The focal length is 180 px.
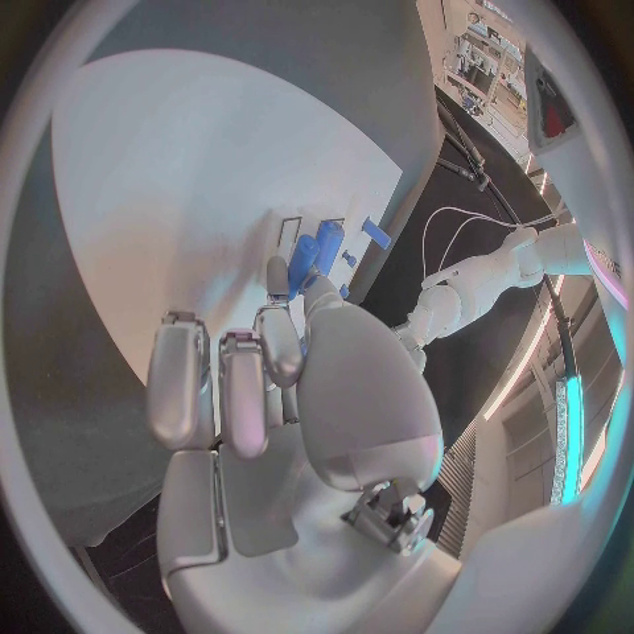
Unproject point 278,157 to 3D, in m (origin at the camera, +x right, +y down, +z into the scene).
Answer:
(-0.020, -0.077, 0.090)

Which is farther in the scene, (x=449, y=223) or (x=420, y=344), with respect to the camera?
(x=449, y=223)

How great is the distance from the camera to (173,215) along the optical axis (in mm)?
64

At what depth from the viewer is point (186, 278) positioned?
8.9cm

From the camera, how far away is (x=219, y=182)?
74 mm

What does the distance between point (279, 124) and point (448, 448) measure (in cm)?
152.7

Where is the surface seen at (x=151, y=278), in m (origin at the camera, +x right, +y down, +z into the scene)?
(-0.082, -0.016, 0.069)

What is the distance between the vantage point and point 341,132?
0.369 ft

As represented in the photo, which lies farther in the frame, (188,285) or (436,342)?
(436,342)

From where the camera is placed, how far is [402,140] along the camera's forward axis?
0.198m

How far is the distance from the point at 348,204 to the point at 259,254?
118 mm

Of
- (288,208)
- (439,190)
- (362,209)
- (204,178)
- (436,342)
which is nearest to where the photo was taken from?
(204,178)

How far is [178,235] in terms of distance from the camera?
0.072 meters

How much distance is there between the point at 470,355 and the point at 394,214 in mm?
860

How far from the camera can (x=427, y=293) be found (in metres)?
0.316

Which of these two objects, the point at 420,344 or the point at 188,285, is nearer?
the point at 188,285

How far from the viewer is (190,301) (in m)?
0.100

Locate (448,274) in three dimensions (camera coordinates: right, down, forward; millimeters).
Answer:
(291, -73, 308)

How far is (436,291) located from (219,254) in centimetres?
36.5

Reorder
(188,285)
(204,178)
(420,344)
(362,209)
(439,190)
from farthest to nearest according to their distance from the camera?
(439,190)
(420,344)
(362,209)
(188,285)
(204,178)

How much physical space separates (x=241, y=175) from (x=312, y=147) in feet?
0.183

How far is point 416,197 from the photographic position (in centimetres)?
51.5

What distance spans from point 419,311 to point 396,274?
477 millimetres
